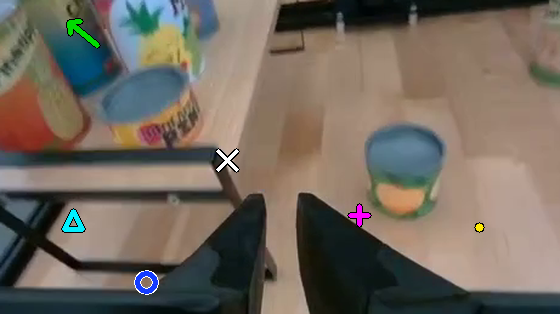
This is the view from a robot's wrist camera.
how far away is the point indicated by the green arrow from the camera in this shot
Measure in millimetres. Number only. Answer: 288
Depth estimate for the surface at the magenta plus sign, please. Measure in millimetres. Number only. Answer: 373
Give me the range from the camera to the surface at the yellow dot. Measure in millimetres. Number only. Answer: 347
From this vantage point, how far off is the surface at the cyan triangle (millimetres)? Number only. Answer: 420
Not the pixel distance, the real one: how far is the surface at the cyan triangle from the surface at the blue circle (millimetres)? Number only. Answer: 132
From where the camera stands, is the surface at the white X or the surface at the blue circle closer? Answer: surface at the white X
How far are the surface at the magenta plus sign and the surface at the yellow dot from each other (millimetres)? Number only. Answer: 97
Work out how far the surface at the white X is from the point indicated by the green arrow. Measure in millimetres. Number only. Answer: 177
